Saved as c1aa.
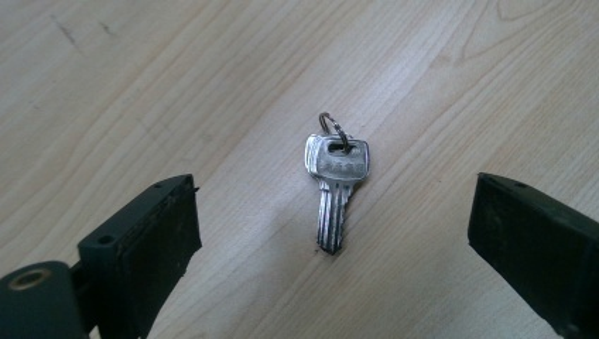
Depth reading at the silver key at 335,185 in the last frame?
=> It's 13.9 centimeters away.
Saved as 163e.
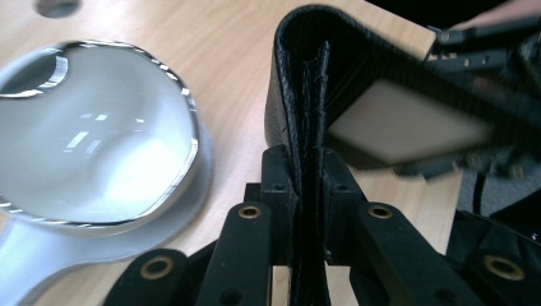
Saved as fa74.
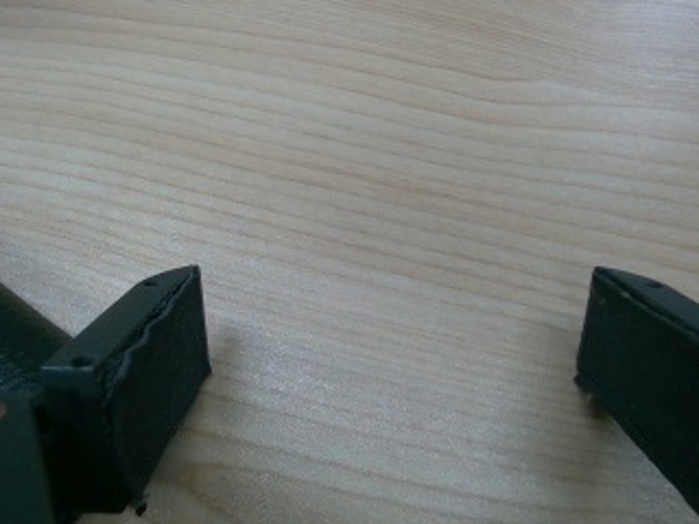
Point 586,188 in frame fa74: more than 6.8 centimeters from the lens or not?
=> yes
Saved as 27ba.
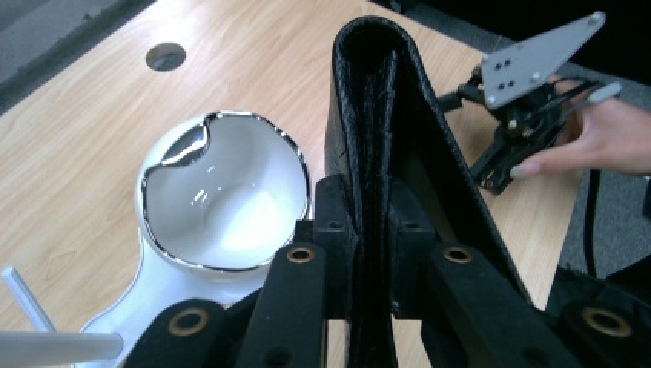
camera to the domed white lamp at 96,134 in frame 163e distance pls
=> That's 24.0 centimeters.
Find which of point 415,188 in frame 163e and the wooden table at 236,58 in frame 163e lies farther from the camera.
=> The wooden table at 236,58 in frame 163e is the more distant one.
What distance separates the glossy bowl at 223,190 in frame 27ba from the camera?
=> About 32.6 centimeters from the camera.
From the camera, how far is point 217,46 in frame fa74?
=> 15.0 centimeters, roughly.
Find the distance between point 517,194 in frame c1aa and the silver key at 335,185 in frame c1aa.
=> 7.3 centimeters or so.
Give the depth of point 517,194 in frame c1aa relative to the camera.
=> Roughly 7.8 centimeters.
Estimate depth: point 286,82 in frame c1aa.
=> Depth: 16.1 centimeters.
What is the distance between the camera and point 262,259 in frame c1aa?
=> It's roughly 14.7 centimeters from the lens.
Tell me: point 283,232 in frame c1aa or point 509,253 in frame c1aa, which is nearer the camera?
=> The closer one is point 509,253 in frame c1aa.
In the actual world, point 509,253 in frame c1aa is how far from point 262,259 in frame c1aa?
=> Roughly 10.1 centimeters in a straight line.
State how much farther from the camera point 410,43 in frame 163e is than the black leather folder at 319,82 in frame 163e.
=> It's 27.6 centimeters farther away.
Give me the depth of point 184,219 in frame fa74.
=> Depth: 11.9 centimeters.
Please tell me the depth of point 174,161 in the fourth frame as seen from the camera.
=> Around 23.0 centimeters.
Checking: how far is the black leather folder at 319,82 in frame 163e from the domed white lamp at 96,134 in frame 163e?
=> About 22.2 centimeters.
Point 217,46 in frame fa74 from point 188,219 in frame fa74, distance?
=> Looks like 6.6 centimeters.
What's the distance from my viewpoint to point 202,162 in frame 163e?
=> It's 25.8 centimeters away.
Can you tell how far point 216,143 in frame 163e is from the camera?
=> 28.2 centimeters.
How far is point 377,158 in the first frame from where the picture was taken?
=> Around 14.7 centimeters.
